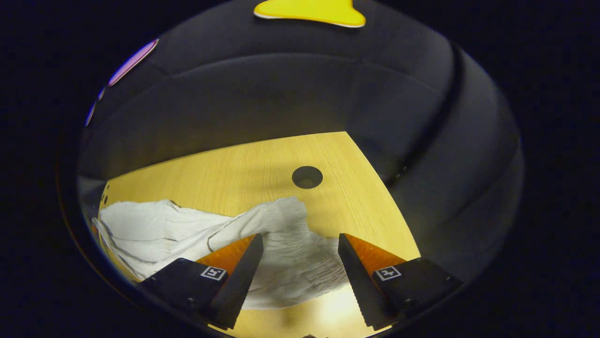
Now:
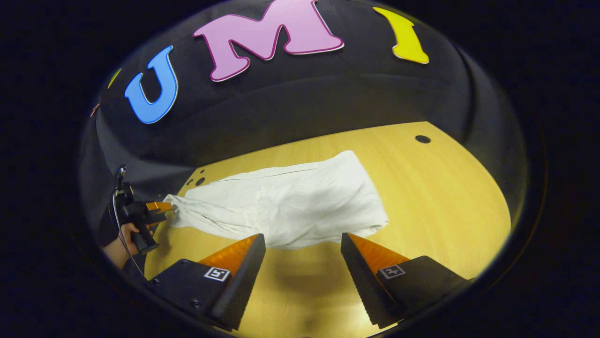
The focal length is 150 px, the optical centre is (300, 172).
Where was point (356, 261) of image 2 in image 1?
on the gripper
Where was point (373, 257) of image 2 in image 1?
on the gripper
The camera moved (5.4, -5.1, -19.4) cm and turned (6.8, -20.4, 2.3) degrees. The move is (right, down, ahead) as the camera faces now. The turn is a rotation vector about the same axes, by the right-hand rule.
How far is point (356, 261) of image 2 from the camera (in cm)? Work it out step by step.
In image 1: it moves with the camera, so can't triangulate
Depth: about 9.3 cm
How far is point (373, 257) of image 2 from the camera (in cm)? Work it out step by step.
In image 1: it moves with the camera, so can't triangulate
Depth: about 8.9 cm
